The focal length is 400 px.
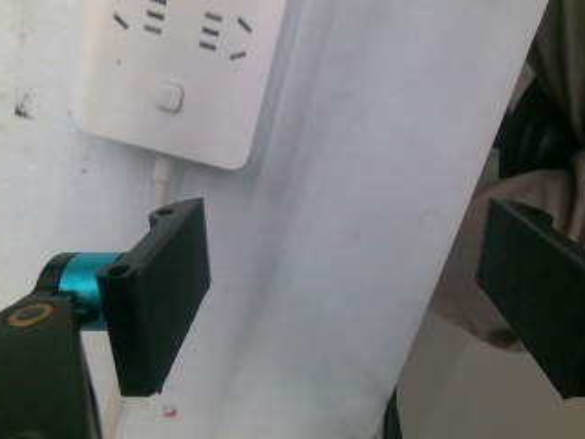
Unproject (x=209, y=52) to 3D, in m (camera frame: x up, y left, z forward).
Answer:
(0.077, 0.038, 0.182)

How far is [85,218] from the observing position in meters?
0.23

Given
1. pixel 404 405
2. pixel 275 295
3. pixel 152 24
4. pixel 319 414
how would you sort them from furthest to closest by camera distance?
pixel 404 405, pixel 319 414, pixel 275 295, pixel 152 24

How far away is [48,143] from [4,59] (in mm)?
46

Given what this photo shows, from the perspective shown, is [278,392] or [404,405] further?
[404,405]

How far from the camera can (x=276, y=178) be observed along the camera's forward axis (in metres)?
0.23

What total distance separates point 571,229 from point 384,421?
0.26m

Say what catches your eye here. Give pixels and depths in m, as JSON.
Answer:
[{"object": "strip", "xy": [181, 74], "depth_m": 0.185}]

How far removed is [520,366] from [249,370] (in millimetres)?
999

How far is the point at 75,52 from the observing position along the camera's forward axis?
0.684ft

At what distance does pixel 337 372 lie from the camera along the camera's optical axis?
0.862 ft

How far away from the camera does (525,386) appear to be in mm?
1014

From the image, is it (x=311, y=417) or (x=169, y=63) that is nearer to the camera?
(x=169, y=63)

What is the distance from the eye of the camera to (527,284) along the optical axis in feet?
0.29

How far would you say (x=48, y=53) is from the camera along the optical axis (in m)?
0.21

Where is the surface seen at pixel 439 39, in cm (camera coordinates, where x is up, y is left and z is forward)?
(9.7, -7.9, 20.8)

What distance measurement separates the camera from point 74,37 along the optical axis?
8.14 inches
